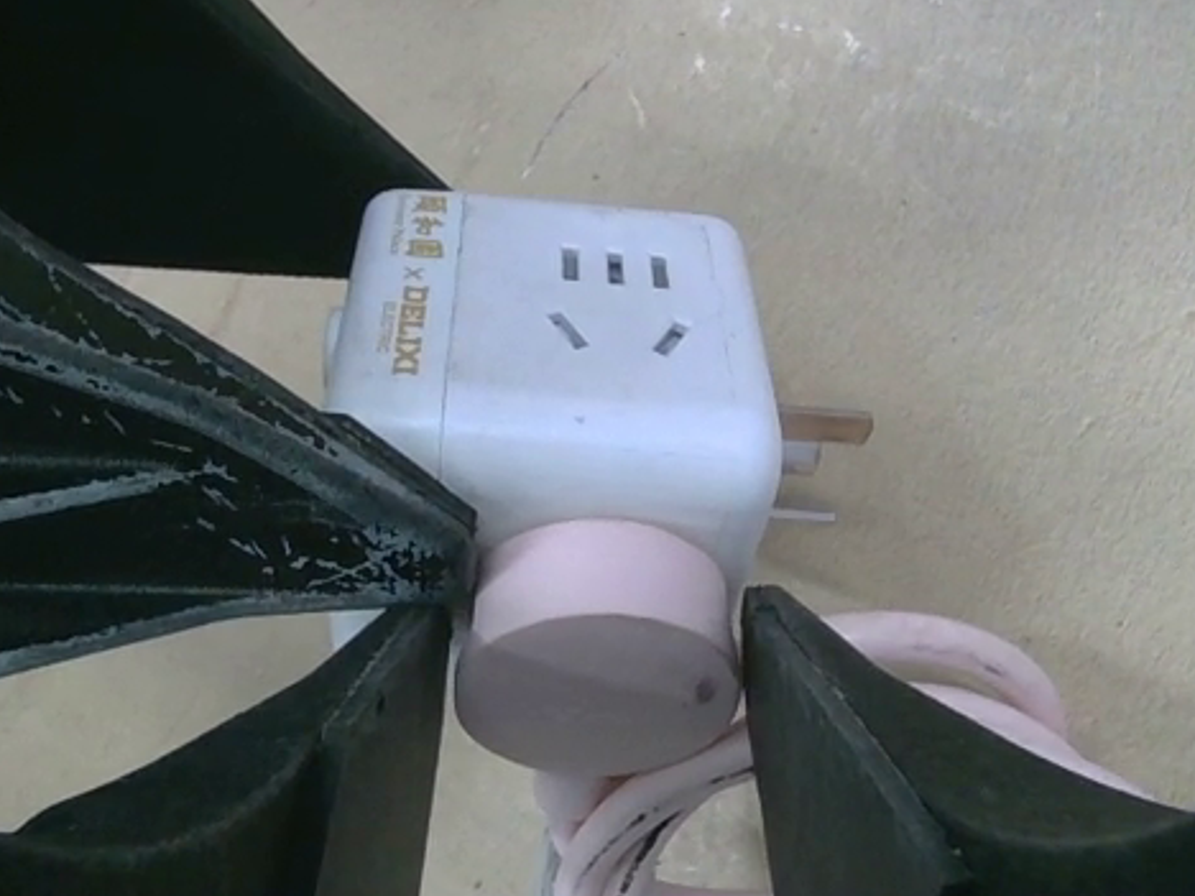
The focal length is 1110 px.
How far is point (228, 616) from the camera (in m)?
0.130
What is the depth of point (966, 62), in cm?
20.5
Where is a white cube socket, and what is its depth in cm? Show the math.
Location: (547, 361)
Opposite edges: (525, 761), (575, 204)
Size in pixels = sqrt((575 - 525)^2 + (761 - 204)^2) = 559 px
Real size ≈ 7.9 cm
Distance from the camera = focal length * real size / size in pixels = 1110 * 7.9 / 559 = 15.7 cm
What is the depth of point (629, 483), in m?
0.139
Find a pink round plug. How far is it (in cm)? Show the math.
Location: (601, 664)
Opposite edges: (460, 648), (734, 648)
Size in pixels = 734 - 460 = 274 px
Real size ≈ 3.3 cm
Distance from the camera = focal length * real size / size in pixels = 1110 * 3.3 / 274 = 13.4 cm
